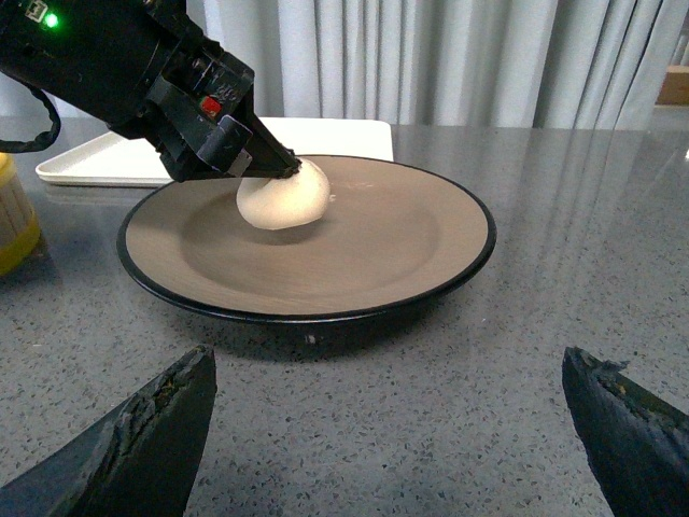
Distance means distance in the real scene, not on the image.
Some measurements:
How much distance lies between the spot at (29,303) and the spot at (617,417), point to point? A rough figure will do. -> About 31 centimetres.
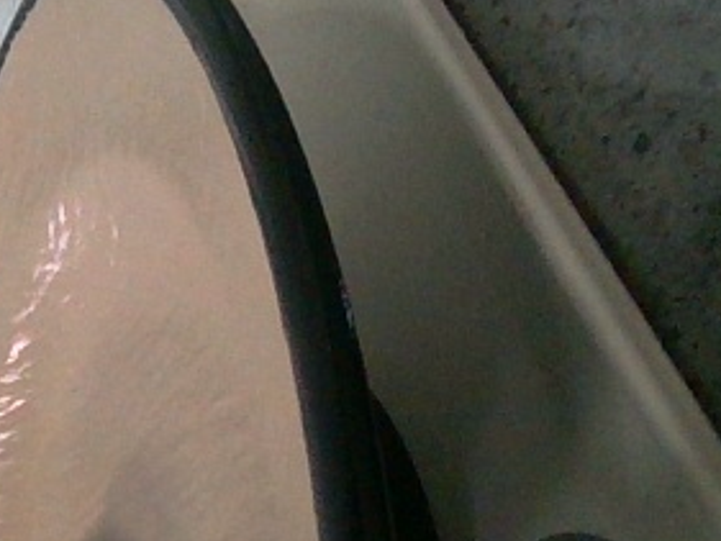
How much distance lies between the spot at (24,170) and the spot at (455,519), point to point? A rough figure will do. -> About 11 centimetres.
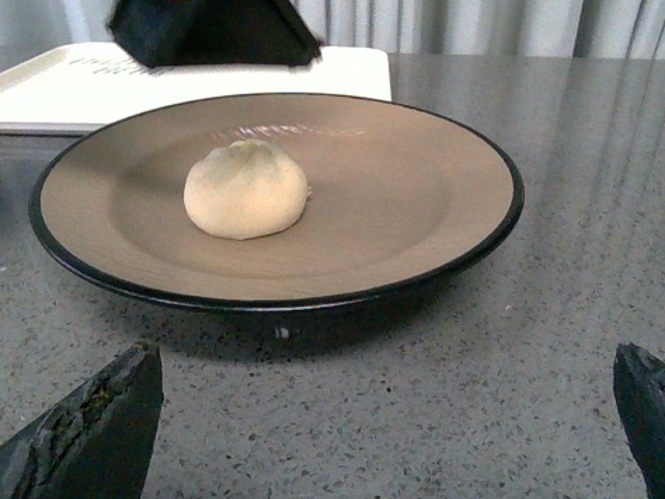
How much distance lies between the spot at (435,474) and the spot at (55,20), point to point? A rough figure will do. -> About 76 centimetres.
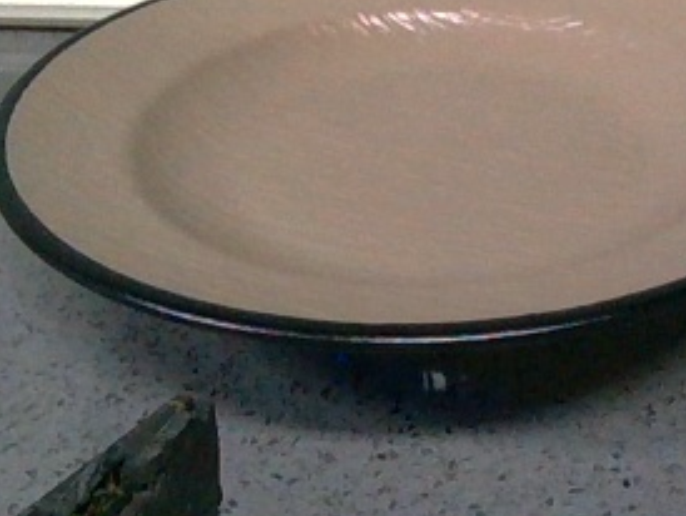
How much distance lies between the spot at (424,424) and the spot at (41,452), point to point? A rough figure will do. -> About 8 centimetres.
